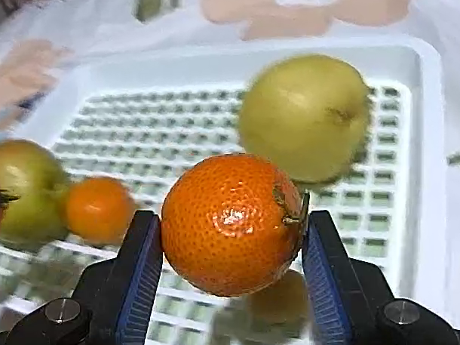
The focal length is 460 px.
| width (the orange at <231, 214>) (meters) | 0.035 |
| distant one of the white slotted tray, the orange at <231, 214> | white slotted tray |
